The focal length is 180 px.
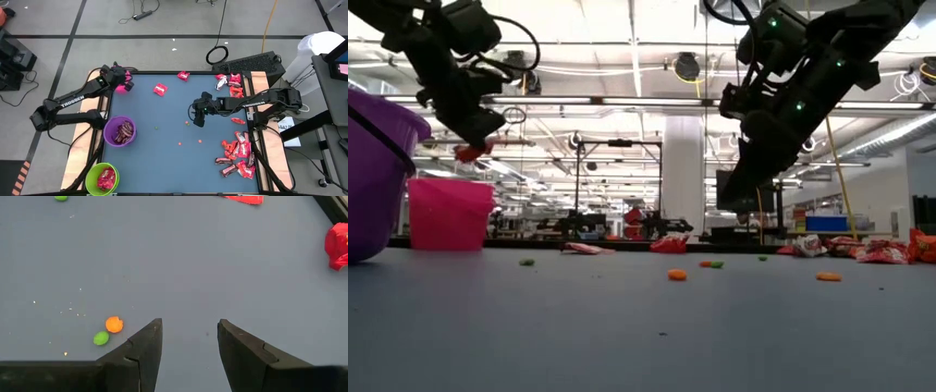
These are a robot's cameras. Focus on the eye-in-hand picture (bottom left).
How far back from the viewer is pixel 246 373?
0.072 meters

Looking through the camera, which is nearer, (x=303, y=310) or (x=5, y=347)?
(x=5, y=347)

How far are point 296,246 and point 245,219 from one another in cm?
8.1

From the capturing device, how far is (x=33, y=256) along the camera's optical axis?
0.633 feet

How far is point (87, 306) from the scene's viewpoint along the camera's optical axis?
0.592ft

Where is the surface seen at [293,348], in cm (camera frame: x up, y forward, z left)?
(-5.8, 19.0, -13.0)

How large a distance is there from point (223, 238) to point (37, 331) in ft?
0.766

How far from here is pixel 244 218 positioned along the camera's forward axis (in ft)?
0.820

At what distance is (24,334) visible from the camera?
0.540 feet

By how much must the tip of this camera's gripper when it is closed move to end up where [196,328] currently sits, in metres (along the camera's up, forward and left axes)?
(-0.017, 0.077, -0.013)

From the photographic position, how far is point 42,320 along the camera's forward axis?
0.171 metres

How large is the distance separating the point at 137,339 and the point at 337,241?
0.298 metres

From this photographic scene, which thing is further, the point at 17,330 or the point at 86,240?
the point at 86,240

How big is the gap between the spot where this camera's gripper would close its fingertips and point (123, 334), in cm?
9.3

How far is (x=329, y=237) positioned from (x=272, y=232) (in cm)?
8.2

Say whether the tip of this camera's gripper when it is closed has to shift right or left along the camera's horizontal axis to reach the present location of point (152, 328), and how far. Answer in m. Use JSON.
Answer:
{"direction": "left", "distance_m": 0.022}

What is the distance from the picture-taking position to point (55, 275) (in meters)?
0.188

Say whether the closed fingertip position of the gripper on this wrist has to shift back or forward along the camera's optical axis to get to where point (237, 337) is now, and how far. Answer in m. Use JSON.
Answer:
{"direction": "back", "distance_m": 0.030}

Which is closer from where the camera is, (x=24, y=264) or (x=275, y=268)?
(x=24, y=264)

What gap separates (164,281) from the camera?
7.91 inches

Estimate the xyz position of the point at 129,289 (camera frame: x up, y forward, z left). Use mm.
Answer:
(6, 193, 50)

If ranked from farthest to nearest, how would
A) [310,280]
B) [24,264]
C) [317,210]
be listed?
[317,210]
[310,280]
[24,264]

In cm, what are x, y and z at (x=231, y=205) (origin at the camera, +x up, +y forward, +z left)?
(13.0, 25.6, -8.3)

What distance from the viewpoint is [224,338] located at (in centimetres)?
9.4

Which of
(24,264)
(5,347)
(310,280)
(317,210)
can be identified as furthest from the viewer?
(317,210)

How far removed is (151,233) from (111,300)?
0.097 meters
